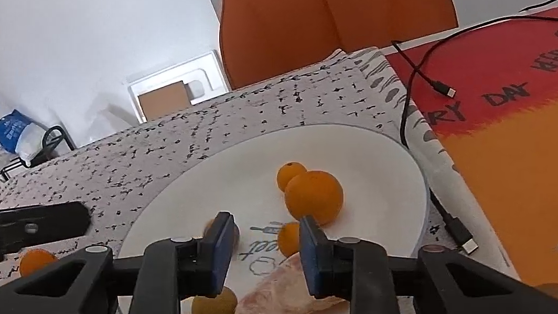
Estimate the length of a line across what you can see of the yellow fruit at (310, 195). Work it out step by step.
True size ≈ 3.9 cm
Edges: (286, 189), (342, 203)
Apparent size = √((342 - 286)² + (203 - 189)²) = 58 px
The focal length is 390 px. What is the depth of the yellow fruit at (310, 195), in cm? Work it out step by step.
Distance = focal length · true size / apparent size = 390 · 3.9 / 58 = 26.2 cm
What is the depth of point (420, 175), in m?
0.21
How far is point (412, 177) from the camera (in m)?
0.22
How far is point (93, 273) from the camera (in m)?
0.07
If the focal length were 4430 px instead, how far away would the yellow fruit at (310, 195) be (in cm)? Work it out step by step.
Distance = focal length · true size / apparent size = 4430 · 3.9 / 58 = 297.9 cm
